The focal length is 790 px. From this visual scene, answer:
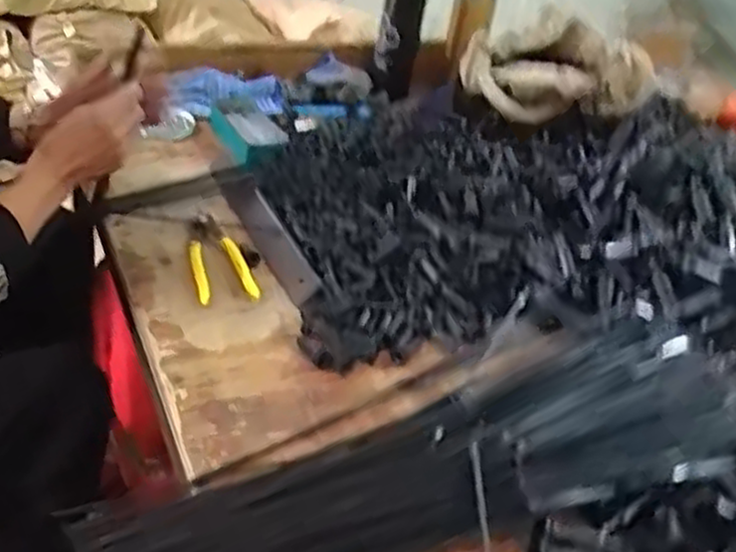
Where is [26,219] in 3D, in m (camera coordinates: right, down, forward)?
(-0.351, -0.058, 0.763)

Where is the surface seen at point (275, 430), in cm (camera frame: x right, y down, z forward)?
(-7.7, 12.5, 63.8)

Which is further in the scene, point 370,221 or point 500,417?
point 370,221

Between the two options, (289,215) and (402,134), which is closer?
(289,215)

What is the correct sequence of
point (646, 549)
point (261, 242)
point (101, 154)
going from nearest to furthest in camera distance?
point (646, 549)
point (101, 154)
point (261, 242)

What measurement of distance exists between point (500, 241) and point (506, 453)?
12.92 inches

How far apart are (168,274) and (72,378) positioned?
0.188 meters

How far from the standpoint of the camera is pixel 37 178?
0.754 m

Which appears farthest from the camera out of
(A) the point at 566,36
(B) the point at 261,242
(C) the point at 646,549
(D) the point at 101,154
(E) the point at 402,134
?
(A) the point at 566,36

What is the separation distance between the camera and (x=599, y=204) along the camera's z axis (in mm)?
991

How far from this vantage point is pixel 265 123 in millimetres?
1126

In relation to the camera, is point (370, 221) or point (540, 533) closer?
point (540, 533)

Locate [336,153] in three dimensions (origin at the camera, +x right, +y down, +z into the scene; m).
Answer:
(-0.042, -0.152, 0.982)

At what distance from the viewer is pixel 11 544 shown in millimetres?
886

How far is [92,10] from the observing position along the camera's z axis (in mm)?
2103

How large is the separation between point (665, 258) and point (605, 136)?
273 mm

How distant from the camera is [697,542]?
58.9 cm

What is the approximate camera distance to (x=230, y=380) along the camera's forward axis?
68.1 centimetres

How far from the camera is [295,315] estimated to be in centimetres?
76.5

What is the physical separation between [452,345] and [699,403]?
0.667 ft

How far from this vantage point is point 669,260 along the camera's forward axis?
86.6cm

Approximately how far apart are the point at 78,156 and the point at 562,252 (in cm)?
51.7

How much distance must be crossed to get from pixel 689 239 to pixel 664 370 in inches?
9.79
